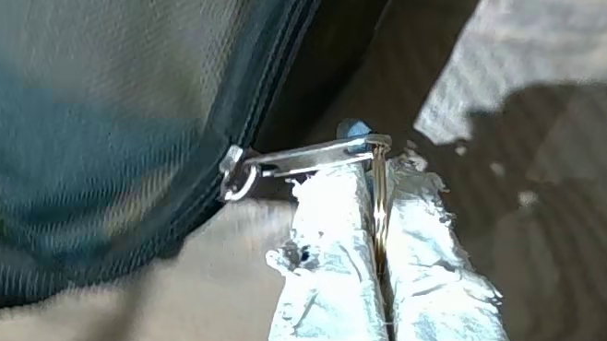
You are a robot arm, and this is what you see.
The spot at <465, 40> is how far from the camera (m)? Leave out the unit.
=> 0.273
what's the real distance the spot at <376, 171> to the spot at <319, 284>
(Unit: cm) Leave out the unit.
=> 2.7
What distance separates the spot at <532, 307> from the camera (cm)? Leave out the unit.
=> 28.0
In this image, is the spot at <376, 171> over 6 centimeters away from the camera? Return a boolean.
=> True
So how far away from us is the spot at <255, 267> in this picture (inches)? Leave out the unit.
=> 12.0
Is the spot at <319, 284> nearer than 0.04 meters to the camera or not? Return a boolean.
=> False
